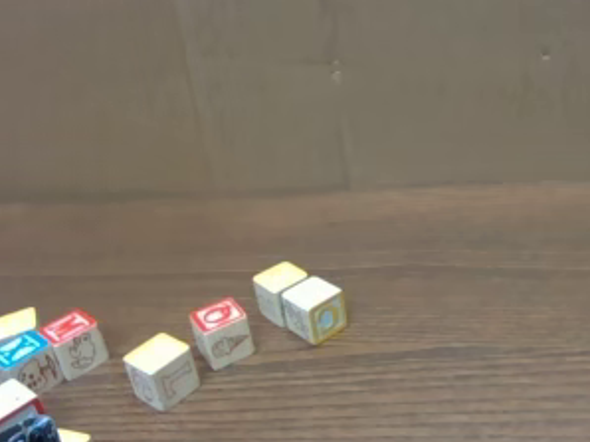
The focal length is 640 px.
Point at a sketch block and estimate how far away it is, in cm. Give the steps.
Pixel: (159, 361)
Edge pixels: (144, 343), (181, 399)
Apparent size = sqrt((181 - 144)^2 + (399 - 343)^2) = 67 px
Physical size ≈ 4.1 cm
Distance from the camera = focal length * physical size / apparent size = 640 * 4.1 / 67 = 39.2 cm
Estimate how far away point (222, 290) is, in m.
0.509
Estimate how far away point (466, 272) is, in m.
0.485
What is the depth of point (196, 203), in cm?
68.0
